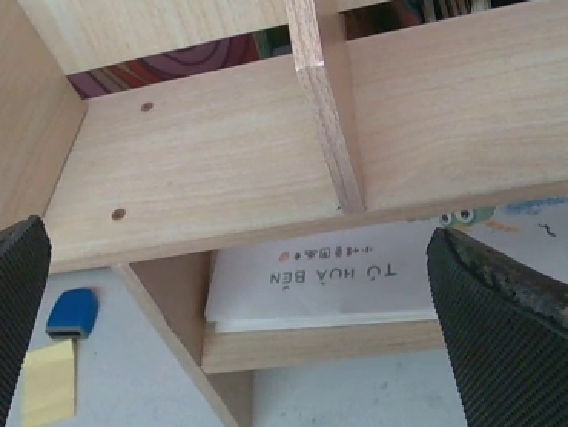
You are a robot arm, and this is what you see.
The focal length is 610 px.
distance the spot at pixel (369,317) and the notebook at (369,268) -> about 3.3 centimetres
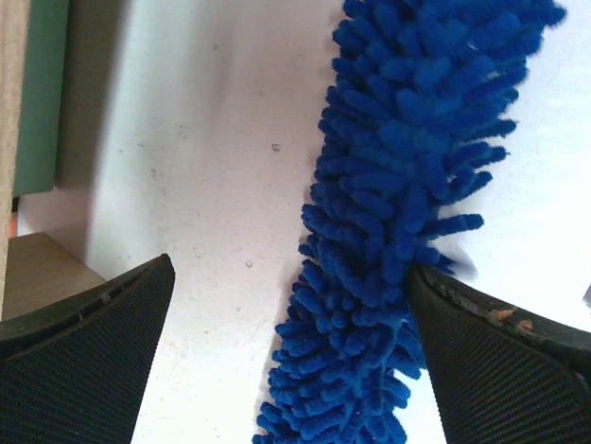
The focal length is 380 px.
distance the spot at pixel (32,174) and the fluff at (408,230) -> about 29.5 centimetres
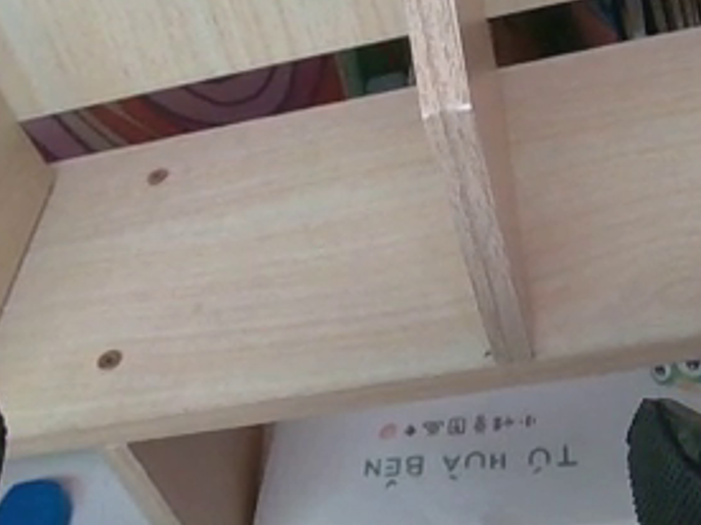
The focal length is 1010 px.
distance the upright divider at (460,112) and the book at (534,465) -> about 20.1 centimetres
